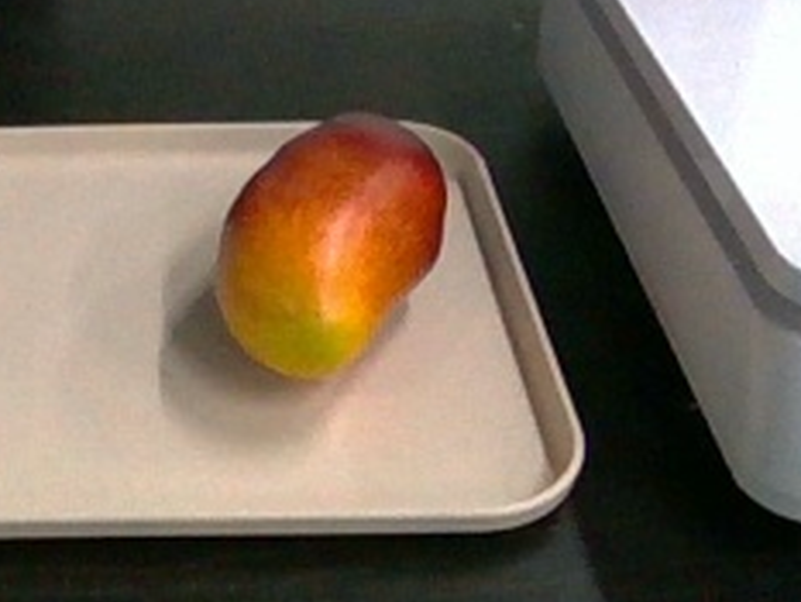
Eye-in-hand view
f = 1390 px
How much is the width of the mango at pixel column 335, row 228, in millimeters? 62 mm
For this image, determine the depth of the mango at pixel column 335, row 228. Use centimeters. 42.3 cm
